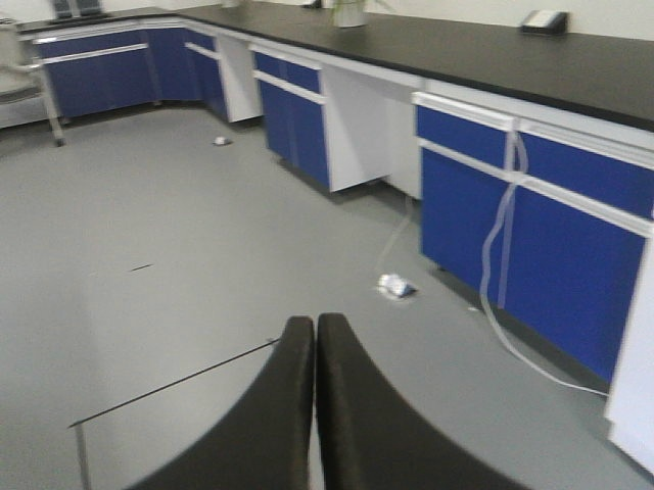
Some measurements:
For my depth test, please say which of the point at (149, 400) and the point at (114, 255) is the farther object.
The point at (114, 255) is deeper.
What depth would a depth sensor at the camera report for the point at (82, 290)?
195 centimetres from the camera.
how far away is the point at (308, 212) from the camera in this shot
It's roughly 235 centimetres from the lens.
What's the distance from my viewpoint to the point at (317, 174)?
I'd estimate 243 centimetres.
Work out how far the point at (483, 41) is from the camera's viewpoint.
It's 172 centimetres away.
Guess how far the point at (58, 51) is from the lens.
355 centimetres.
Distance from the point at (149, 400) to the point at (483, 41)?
155 centimetres or so.
